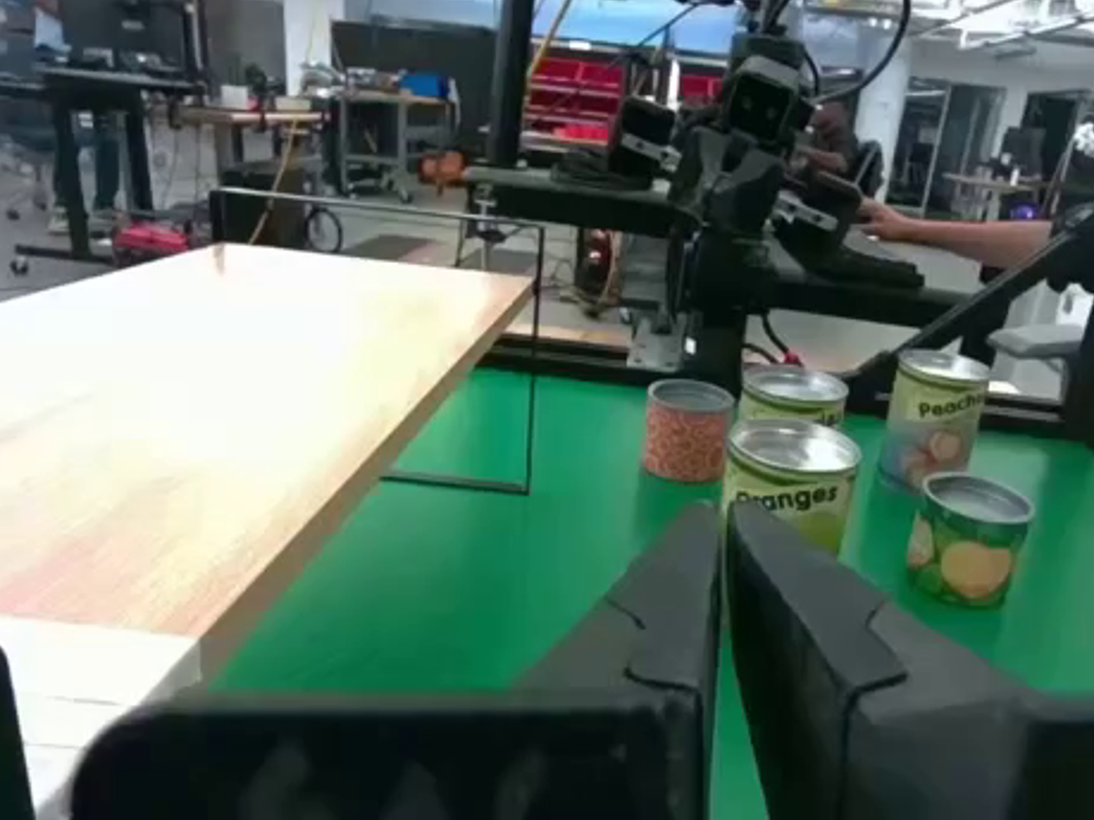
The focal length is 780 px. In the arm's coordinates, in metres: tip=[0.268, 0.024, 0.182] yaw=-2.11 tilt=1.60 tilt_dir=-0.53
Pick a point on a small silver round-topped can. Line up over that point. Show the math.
Small silver round-topped can: pixel (792, 392)
Spot straight below the gripper: (684, 790)
Offset right in the image ≈ 0.084 m
Offset up in the image ≈ 0.360 m
Image right, in the arm's axes = (cos(yaw), sin(yaw)) = (cos(-2.11), sin(-2.11)) = (-0.513, -0.858)
Image up, in the arm's axes = (-sin(yaw), cos(yaw)) = (0.858, -0.513)
Move = offset right · image right + offset up · image up = 0.084 · (-0.513, -0.858) + 0.360 · (0.858, -0.513) = (0.266, -0.257) m
Target = tip + move = (0.268, 0.024) + (0.266, -0.257) = (0.534, -0.233) m
Length of the move = √(0.266² + (-0.257)²) = 0.370 m
Lined up already (within 0.02 m)? 0.370 ≥ 0.02, so no
